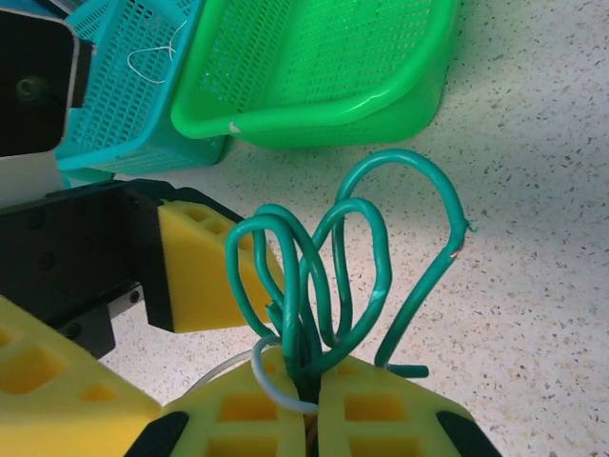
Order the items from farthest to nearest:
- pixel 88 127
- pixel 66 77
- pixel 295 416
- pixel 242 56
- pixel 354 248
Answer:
pixel 88 127 → pixel 242 56 → pixel 354 248 → pixel 66 77 → pixel 295 416

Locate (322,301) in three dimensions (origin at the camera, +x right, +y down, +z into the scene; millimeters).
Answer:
(4, 16, 86)

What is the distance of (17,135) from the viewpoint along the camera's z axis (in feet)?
0.37

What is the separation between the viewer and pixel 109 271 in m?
0.15

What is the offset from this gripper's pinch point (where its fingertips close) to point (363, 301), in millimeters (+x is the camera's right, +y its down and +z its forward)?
(42, 18, 189)

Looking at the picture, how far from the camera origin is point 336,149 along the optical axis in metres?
0.35

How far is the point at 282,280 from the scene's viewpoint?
12.9cm

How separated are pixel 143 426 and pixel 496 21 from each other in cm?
35.6

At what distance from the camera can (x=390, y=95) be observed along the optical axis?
21.1cm

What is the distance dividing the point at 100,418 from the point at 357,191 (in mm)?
271

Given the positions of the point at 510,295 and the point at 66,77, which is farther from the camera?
the point at 510,295

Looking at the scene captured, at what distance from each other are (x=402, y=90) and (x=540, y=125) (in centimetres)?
11.2

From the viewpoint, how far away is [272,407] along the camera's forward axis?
7.1 cm

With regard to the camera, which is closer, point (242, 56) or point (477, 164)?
point (477, 164)

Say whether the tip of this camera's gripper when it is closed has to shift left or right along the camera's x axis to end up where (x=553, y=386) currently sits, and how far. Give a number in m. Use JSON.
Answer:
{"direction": "right", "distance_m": 0.134}

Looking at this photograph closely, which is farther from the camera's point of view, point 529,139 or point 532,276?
point 529,139

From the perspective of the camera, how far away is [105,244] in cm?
14.9

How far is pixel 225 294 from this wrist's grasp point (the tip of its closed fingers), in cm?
6.0

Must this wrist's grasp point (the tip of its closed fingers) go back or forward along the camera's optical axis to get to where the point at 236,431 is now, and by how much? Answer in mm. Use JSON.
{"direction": "back", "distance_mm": 34}

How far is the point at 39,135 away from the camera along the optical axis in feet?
0.39

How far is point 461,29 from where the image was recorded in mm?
312

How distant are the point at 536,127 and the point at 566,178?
0.143ft

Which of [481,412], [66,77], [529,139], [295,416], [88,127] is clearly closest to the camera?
[295,416]

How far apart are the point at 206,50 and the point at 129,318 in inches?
12.42

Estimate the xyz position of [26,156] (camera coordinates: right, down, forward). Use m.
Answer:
(-0.095, -0.026, 0.125)

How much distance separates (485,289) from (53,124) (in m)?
0.24

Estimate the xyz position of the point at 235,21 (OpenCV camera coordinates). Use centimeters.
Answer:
(-7.4, -22.2, 39.0)
